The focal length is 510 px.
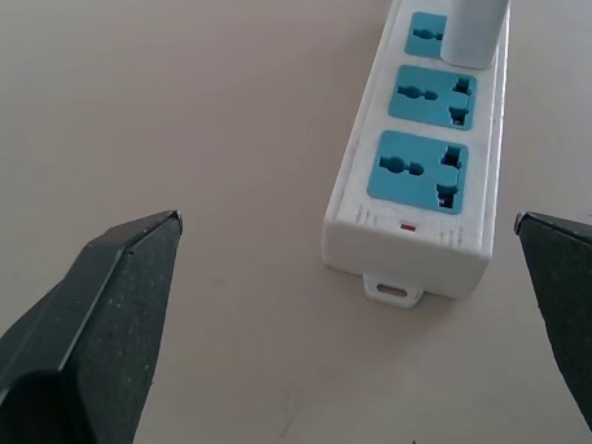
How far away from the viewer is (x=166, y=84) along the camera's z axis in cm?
26.7

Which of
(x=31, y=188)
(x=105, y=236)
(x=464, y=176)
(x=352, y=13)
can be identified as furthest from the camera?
(x=352, y=13)

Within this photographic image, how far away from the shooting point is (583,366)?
81 mm

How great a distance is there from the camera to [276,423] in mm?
175

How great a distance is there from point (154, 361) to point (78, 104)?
21.1cm

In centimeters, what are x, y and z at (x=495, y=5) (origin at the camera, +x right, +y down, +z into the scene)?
(7.5, -8.1, 18.6)

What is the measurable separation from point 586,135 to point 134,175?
0.713 feet

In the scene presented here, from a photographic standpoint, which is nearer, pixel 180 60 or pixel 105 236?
pixel 105 236

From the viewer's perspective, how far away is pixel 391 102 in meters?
0.201

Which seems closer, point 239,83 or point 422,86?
point 422,86

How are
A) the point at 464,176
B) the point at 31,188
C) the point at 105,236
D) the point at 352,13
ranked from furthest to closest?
the point at 352,13
the point at 31,188
the point at 464,176
the point at 105,236

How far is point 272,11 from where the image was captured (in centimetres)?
30.3

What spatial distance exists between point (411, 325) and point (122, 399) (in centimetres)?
13.7

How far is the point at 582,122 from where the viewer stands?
0.821 feet

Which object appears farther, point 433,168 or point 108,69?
point 108,69

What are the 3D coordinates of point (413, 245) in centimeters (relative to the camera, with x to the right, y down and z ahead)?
(3.9, 0.8, 16.9)

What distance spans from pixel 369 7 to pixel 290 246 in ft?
0.571

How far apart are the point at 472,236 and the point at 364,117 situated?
0.067 metres

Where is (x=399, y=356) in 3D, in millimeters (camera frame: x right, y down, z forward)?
(37, 48, 187)

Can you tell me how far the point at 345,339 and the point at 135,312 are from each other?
0.123m

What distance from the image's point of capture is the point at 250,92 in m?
0.263

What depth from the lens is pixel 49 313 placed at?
66mm

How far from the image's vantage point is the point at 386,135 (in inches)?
7.54
